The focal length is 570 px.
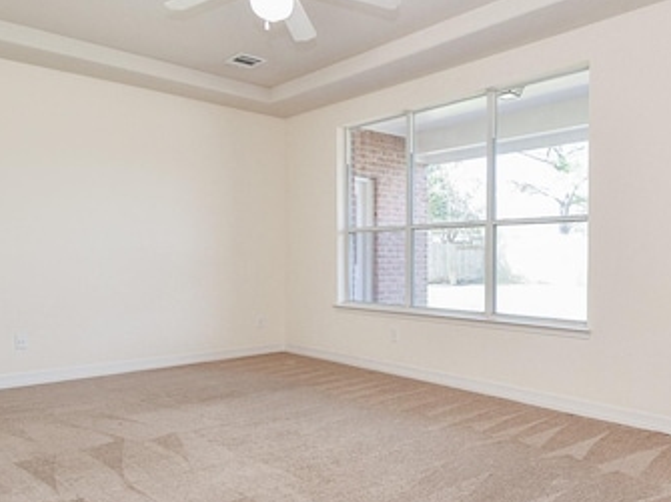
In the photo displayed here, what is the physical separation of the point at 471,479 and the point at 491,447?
0.50 meters

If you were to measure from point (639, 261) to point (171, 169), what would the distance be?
4.39 metres

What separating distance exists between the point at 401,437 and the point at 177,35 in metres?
3.49

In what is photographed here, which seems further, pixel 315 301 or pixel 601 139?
pixel 315 301

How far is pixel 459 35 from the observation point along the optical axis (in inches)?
158

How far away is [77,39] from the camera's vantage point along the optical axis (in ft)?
16.0

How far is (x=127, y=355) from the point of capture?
5.62 meters

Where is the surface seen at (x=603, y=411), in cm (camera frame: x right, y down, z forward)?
(179, 107, 354)

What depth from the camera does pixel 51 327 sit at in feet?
17.2

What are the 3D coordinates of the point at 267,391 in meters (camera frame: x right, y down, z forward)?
(-0.51, 1.13, 4.67)

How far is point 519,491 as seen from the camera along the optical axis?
2.54 m

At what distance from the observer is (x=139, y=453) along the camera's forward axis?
3.28 meters

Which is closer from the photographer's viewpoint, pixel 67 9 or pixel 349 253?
pixel 67 9

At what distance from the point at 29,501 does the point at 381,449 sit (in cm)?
167

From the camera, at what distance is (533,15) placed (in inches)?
141

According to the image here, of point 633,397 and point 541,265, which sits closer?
point 633,397

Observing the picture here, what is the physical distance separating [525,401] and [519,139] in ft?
6.60

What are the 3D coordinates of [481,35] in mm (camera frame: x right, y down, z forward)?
(1064, -1547, 3960)

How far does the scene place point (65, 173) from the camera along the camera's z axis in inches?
209

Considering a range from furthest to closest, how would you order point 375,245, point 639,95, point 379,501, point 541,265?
1. point 375,245
2. point 541,265
3. point 639,95
4. point 379,501

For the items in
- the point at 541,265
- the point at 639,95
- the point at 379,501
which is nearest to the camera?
the point at 379,501

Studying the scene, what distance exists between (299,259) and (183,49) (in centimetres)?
246

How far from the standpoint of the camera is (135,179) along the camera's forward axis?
5661 millimetres
